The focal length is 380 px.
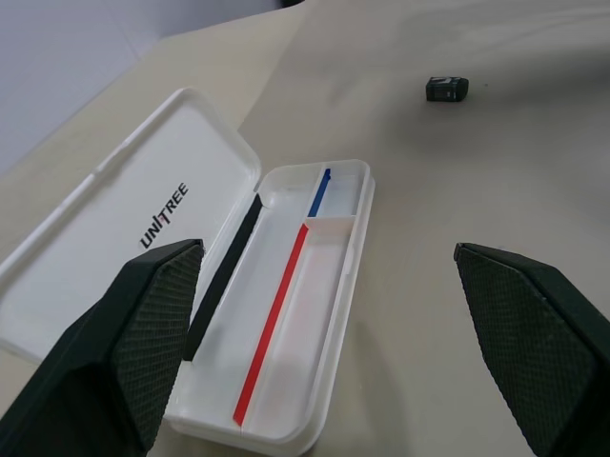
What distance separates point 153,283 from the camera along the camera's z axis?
0.071 metres

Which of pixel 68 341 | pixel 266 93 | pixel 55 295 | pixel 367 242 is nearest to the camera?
pixel 68 341

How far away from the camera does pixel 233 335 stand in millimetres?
214

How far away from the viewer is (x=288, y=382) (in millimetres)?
188

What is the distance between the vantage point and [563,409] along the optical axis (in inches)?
2.46

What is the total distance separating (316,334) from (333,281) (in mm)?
35

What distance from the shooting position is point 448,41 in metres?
0.410

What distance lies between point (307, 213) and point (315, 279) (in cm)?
5.2

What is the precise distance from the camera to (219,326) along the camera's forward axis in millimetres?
221

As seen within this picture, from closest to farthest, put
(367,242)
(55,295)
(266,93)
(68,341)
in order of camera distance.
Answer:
(68,341)
(55,295)
(367,242)
(266,93)

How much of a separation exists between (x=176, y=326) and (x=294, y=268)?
6.18 inches

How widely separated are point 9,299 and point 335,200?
0.624 feet

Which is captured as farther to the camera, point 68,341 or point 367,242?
point 367,242

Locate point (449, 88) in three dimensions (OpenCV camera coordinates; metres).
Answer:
(0.119, -0.118, 0.309)

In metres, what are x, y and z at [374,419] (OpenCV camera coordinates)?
(0.031, 0.086, 0.168)

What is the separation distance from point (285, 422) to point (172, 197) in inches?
5.33

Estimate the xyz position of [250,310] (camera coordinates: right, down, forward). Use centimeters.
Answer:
(-3.2, 4.8, 22.4)

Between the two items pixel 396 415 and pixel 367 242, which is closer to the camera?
pixel 396 415

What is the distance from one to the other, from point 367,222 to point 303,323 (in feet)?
0.258

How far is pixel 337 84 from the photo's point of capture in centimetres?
41.4

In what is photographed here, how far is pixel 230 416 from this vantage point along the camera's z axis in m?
0.184

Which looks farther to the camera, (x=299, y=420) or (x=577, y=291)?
(x=299, y=420)

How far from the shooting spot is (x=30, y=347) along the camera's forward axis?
0.494 ft
